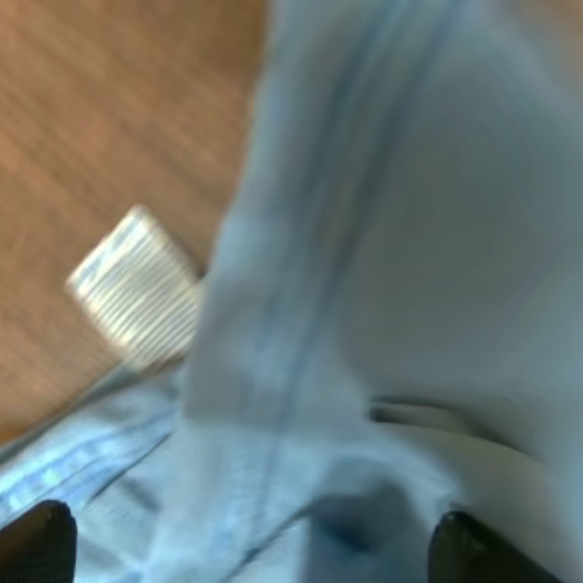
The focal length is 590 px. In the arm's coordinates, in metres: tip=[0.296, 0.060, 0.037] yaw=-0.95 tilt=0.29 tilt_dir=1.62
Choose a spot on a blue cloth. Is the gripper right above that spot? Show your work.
Blue cloth: pixel (477, 264)
Where the gripper would land: (291, 435)
Offset right in the picture: about 0.035 m
Offset up in the picture: about 0.038 m
Picture right, in the arm's axes = (cos(yaw), sin(yaw)) = (cos(-0.95), sin(-0.95)) = (0.582, -0.813)
Picture up, in the arm's axes = (-sin(yaw), cos(yaw)) = (0.813, 0.582)
Move = offset right * picture right + offset up * picture up = 0.035 * (0.582, -0.813) + 0.038 * (0.813, 0.582) = (0.051, -0.006) m
New position = tip + move = (0.296, 0.060) + (0.051, -0.006) = (0.347, 0.054) m
Distance to move = sqrt(0.051^2 + (-0.006)^2) = 0.051 m
Lined up (within 0.02 m)? 0.051 >= 0.02, so no
